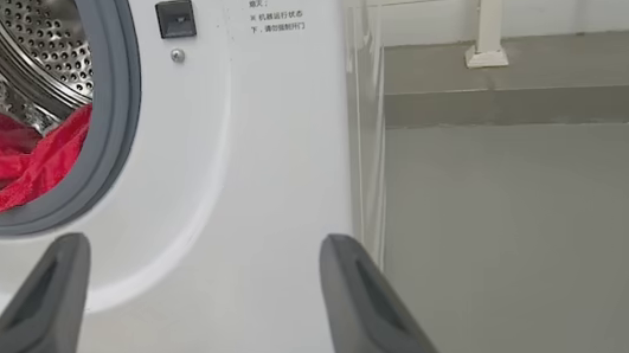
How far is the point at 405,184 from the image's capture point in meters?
0.93

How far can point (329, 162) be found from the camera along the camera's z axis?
325 millimetres

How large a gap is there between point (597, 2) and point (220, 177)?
0.96 metres

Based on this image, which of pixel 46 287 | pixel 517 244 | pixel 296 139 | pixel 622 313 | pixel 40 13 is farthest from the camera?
pixel 517 244

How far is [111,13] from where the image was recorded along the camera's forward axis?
1.008 ft

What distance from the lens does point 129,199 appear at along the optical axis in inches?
15.07

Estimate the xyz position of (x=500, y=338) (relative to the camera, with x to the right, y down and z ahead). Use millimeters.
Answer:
(194, 173, 674)

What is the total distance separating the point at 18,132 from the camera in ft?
1.68

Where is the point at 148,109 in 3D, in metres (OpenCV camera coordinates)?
(-0.100, -0.040, 0.342)

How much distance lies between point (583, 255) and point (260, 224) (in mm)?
559

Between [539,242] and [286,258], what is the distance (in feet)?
1.74

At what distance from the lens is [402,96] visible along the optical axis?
1.01 meters

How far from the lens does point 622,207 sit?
858 millimetres

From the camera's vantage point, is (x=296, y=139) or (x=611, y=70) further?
(x=611, y=70)

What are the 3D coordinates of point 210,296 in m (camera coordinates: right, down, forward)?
(-0.070, 0.084, 0.394)

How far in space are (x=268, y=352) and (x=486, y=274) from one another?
1.353 ft

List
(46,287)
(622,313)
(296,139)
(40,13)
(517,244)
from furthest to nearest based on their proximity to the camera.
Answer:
(517,244) > (622,313) > (40,13) > (296,139) > (46,287)

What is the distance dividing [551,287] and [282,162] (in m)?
0.52

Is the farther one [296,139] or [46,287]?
[296,139]

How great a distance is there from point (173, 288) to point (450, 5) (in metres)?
0.81

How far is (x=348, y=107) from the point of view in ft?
1.02

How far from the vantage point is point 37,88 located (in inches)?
25.55

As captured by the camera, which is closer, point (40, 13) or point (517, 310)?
point (40, 13)
